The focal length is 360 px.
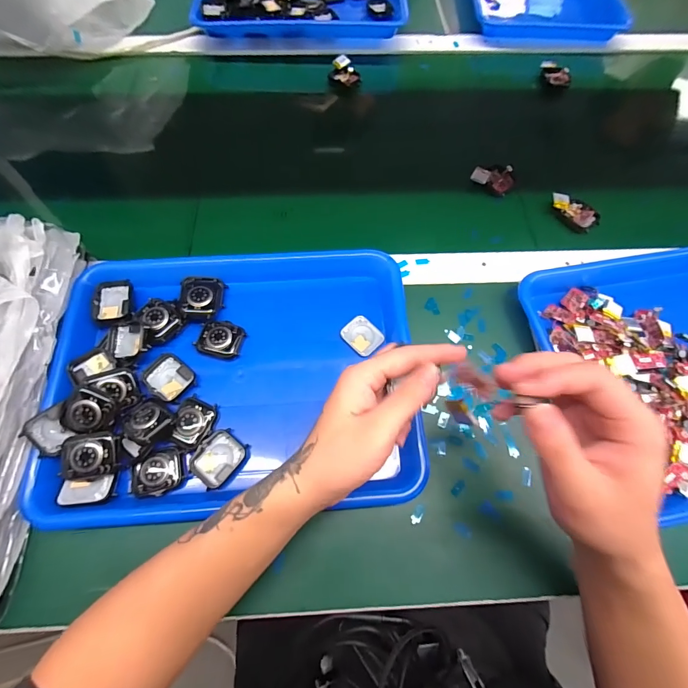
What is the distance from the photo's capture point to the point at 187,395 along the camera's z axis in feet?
1.118

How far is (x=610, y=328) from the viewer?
1.200ft

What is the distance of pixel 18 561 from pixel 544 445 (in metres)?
0.403

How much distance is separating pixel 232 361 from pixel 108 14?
0.633m

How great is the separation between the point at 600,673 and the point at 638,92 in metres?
1.428

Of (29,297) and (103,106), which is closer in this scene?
(29,297)

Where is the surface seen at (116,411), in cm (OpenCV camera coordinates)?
(-20.1, 6.0, 31.8)

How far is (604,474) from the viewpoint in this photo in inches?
7.83

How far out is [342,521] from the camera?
304mm

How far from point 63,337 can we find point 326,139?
95.3 centimetres

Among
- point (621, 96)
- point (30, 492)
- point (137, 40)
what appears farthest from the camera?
point (621, 96)

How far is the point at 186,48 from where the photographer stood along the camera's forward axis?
22.54 inches

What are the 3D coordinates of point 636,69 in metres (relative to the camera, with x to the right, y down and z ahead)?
(0.804, -0.753, 0.995)

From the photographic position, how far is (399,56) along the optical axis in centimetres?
61.1

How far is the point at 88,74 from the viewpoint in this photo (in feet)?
1.890

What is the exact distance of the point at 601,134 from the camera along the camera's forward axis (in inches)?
47.35

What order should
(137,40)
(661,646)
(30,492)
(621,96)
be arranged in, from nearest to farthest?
1. (661,646)
2. (30,492)
3. (137,40)
4. (621,96)

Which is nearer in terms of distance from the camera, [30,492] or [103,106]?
[30,492]

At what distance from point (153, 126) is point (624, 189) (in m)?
1.430

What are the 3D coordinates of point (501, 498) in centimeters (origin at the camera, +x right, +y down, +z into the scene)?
(14.3, 14.1, 32.5)

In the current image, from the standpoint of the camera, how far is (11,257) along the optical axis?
303 millimetres

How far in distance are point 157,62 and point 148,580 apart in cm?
86.0

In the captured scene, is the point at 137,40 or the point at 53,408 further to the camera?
the point at 137,40
